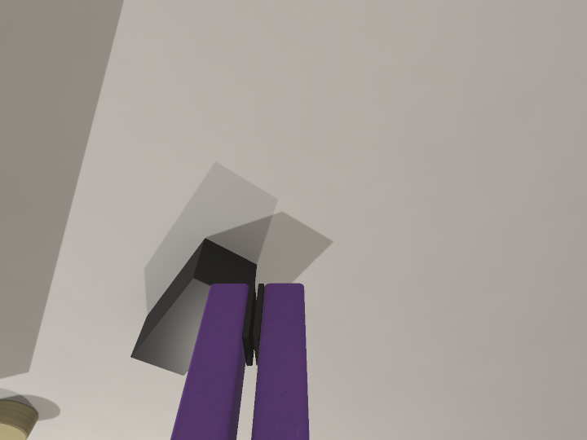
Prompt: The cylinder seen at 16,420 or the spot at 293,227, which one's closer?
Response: The spot at 293,227.

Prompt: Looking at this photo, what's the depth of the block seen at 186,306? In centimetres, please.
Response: ~24.2 cm.

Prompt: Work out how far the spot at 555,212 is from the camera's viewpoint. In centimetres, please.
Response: ~25.1 cm.

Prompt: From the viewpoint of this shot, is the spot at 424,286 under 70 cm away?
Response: Yep.

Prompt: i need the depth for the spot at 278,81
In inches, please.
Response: ~7.8 in.

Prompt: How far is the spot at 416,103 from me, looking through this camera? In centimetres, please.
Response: ~20.5 cm.

